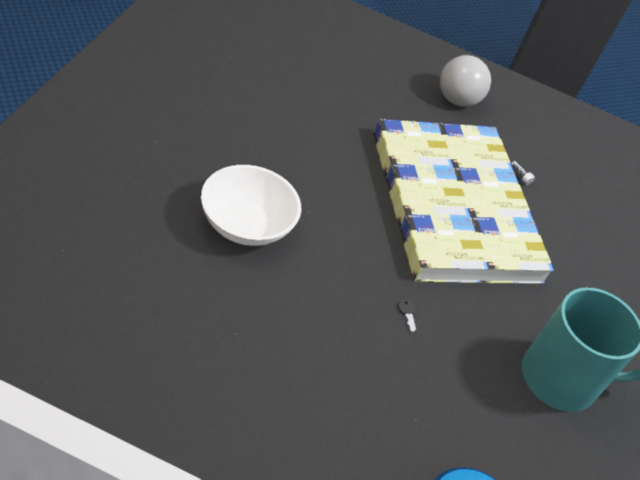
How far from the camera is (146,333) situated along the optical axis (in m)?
0.859

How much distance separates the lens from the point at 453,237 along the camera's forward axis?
1.005 m

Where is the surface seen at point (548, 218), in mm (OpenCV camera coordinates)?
(280, -26, 1101)

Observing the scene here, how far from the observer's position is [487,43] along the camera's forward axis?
8.634ft

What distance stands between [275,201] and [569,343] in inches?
13.72

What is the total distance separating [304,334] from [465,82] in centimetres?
44.3

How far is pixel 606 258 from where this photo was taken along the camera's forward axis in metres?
1.078

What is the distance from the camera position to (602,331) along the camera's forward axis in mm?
927

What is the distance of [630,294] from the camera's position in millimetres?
1047

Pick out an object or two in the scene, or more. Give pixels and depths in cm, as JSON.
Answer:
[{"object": "ball", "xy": [465, 81], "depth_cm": 115.8}, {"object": "key", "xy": [408, 312], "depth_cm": 94.7}]

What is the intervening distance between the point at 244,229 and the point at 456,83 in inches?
14.76

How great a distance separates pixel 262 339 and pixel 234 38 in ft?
1.572

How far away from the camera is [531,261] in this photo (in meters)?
1.009

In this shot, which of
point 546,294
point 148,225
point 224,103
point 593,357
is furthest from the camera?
point 224,103

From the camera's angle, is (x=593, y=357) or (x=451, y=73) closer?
(x=593, y=357)

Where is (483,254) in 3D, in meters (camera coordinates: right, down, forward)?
(0.182, 0.016, 0.999)

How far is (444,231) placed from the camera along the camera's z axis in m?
1.008

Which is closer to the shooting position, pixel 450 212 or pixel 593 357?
pixel 593 357
